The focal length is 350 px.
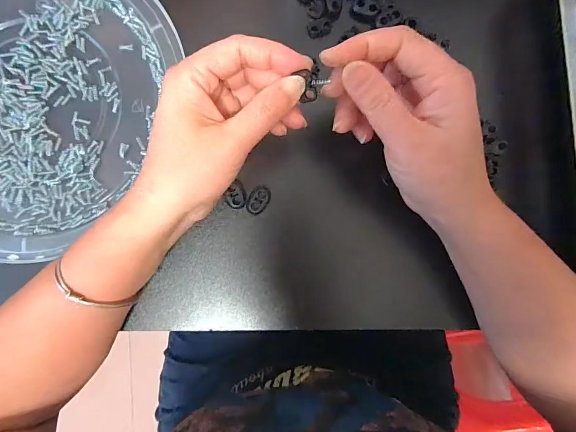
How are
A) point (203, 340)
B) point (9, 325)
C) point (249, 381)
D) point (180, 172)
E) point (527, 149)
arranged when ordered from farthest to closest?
point (203, 340) → point (249, 381) → point (527, 149) → point (9, 325) → point (180, 172)

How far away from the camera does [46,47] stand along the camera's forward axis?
0.836 feet

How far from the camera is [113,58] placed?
261 millimetres

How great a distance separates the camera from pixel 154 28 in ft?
0.840

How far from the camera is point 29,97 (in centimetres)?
25.3

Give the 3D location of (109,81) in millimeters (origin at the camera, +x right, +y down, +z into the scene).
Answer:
(-140, -106, 261)

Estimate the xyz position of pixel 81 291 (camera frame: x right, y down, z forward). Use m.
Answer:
(-0.123, 0.044, 0.202)

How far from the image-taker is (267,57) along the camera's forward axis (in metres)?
0.188

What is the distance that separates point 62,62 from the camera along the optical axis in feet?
0.838

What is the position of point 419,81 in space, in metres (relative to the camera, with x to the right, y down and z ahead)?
(0.070, -0.073, 0.193)

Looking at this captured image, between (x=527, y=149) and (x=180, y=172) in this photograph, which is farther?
(x=527, y=149)

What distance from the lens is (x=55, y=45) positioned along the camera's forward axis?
0.838ft

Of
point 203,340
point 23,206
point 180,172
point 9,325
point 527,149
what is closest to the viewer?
point 180,172

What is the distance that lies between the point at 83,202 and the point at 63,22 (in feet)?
0.471

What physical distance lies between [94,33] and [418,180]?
263mm

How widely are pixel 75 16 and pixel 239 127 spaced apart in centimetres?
19.3

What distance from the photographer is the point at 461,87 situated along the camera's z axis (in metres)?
0.190

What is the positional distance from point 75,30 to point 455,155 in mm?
286

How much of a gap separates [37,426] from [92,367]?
0.058 metres

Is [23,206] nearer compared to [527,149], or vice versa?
[23,206]

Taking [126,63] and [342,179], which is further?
[342,179]

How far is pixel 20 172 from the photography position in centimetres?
25.2

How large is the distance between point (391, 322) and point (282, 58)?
10.23 inches
